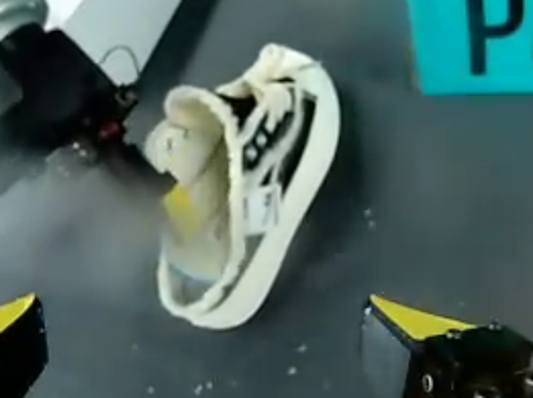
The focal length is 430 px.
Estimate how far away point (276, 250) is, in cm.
32.1
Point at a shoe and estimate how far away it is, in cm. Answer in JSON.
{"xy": [248, 145], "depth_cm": 30.5}
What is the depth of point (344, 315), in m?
0.285
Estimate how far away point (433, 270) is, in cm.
27.0
